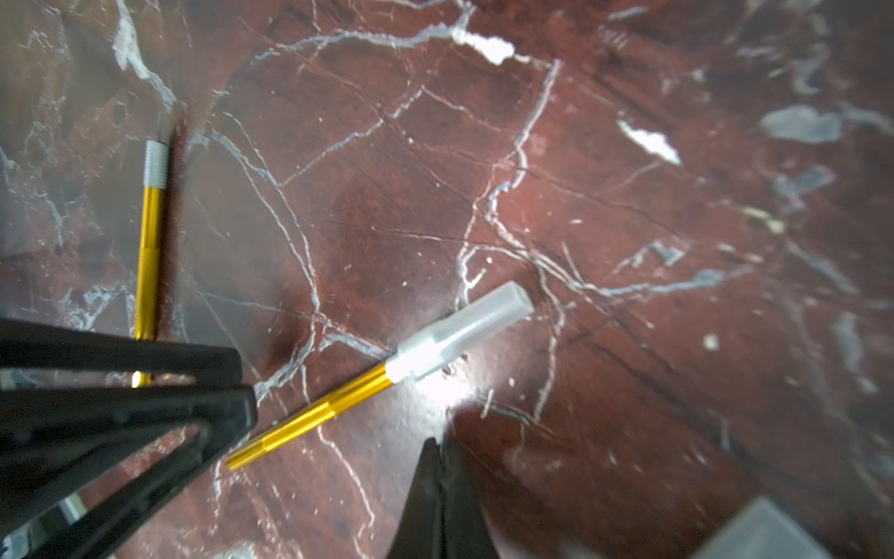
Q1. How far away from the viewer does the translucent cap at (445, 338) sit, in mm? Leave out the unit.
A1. 93

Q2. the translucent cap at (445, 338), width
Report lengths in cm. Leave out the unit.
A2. 1.1

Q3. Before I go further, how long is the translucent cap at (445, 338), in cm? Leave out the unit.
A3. 5.0

